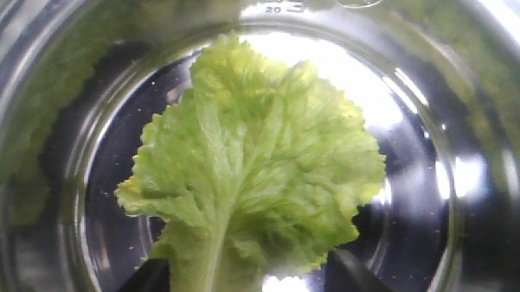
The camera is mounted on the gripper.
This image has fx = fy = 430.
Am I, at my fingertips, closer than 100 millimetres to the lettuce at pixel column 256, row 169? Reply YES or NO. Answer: YES
